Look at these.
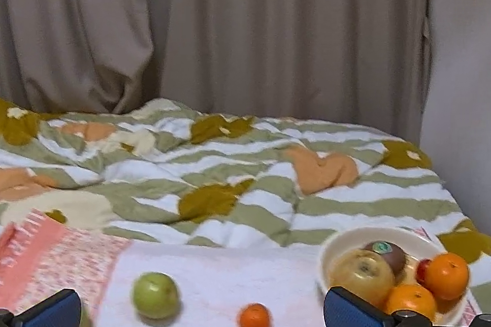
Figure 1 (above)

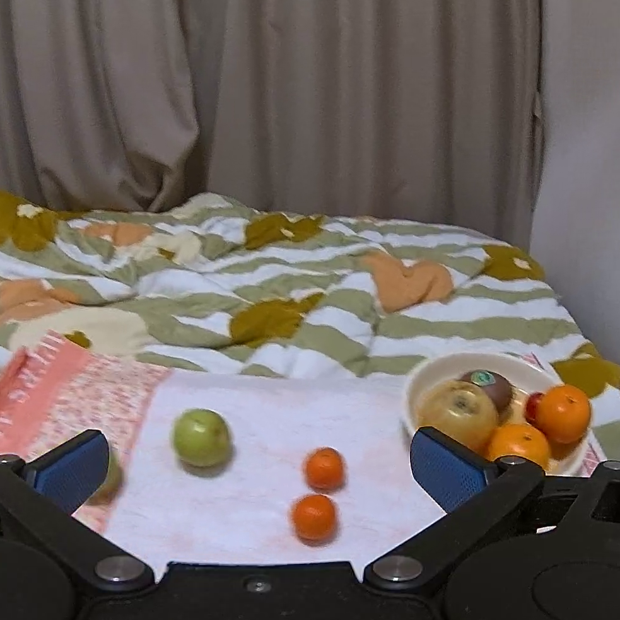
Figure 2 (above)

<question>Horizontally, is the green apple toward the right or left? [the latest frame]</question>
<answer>left</answer>
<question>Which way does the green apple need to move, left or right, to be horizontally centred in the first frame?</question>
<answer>right</answer>
